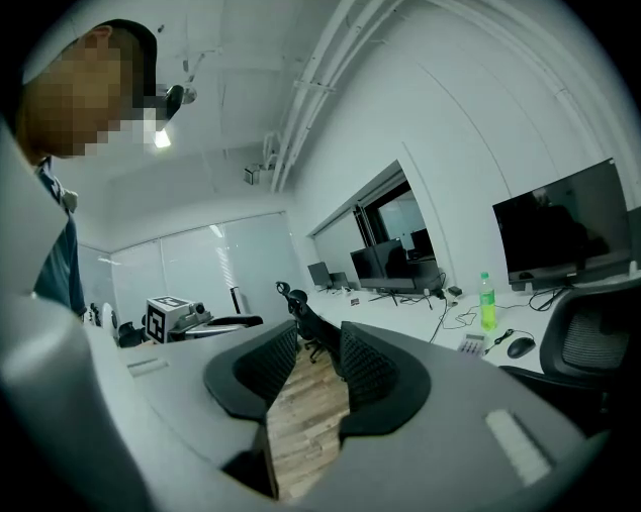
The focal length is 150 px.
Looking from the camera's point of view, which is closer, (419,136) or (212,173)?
(419,136)

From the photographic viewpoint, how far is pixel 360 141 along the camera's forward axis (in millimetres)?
1212

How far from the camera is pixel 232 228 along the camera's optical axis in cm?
239.0

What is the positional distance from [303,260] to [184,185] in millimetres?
2734

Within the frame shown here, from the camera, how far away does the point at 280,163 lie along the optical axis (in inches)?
79.77

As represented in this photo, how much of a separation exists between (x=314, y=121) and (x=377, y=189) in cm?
142.7

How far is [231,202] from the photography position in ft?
7.993

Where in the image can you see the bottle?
(487, 300)

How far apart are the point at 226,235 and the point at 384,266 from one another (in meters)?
2.462

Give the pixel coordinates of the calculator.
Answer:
(471, 344)

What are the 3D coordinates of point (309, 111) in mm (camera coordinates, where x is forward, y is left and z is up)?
(1271, 110, 1586)

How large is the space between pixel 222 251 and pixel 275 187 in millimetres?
1536

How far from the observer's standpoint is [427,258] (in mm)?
1255

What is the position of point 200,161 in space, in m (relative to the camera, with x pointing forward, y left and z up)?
(2.240, 2.406, 1.897)

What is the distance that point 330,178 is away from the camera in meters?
1.783

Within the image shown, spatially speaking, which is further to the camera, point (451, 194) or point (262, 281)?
point (262, 281)

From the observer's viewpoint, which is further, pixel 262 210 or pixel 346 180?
pixel 262 210

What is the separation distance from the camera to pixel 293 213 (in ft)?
9.488

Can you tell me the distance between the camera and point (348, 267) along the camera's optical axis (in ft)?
7.120
